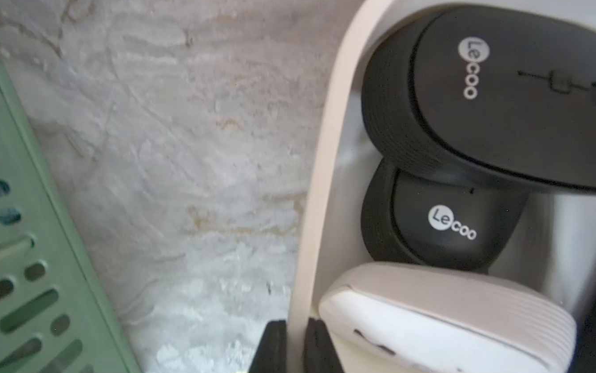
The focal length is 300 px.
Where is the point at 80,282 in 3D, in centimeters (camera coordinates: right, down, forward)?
(-10.5, 4.3, 14.8)

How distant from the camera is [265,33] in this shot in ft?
0.457

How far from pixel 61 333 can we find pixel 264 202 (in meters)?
0.100

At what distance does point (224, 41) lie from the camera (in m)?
0.140

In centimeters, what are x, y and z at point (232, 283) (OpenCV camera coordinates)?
(-3.4, 4.6, 15.7)

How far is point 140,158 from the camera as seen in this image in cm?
14.9

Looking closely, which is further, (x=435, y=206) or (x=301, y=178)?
(x=301, y=178)

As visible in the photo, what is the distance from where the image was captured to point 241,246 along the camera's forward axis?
0.507ft

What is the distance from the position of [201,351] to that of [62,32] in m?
0.165

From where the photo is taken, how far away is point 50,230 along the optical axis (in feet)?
0.467

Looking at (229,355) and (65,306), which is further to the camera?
(229,355)

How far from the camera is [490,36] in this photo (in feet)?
0.287

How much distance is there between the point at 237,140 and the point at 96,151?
71 mm

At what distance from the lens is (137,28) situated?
140mm

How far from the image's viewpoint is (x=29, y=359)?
116mm

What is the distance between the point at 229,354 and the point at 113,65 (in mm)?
149
